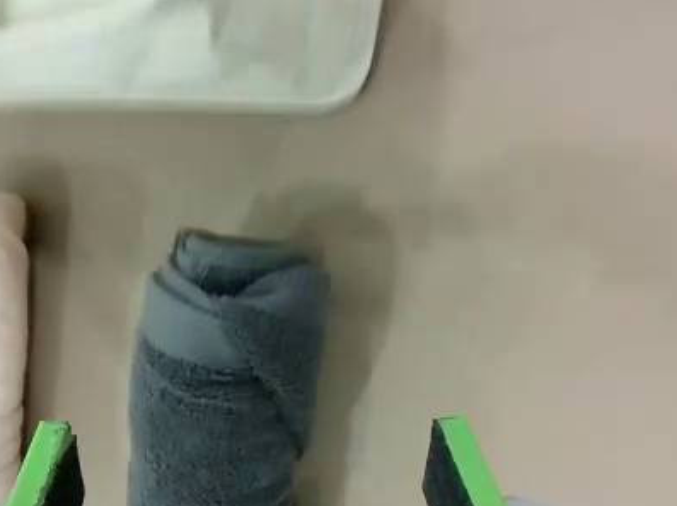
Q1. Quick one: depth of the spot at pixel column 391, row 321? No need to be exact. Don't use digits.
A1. Ten inches.

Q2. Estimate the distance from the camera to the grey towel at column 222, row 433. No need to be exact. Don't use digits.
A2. Eight inches.

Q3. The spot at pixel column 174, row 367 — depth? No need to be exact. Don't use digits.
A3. Eight inches.

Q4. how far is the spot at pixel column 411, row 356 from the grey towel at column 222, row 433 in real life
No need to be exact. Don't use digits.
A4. Four inches.

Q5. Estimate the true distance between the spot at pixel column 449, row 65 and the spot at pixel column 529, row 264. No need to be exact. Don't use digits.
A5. Three inches.

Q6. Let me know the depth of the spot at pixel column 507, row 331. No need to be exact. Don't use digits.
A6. Ten inches.

